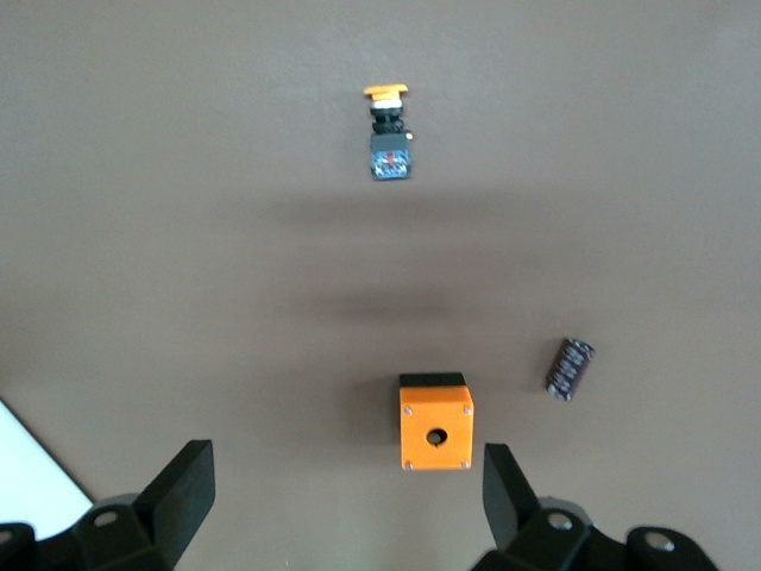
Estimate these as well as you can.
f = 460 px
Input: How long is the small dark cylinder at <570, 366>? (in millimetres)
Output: It measures roughly 66 mm.
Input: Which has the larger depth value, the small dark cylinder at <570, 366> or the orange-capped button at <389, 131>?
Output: Farther: the small dark cylinder
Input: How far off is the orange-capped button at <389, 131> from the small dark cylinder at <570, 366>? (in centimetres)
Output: Straight line: 30.1 cm.
